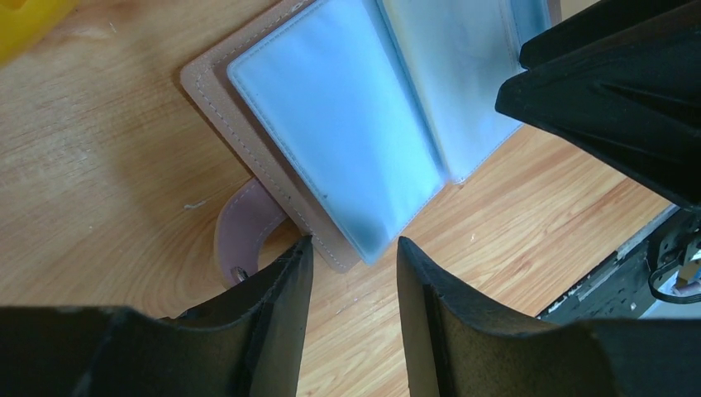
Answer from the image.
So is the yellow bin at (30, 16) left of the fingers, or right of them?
left
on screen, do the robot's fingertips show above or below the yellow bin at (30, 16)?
below
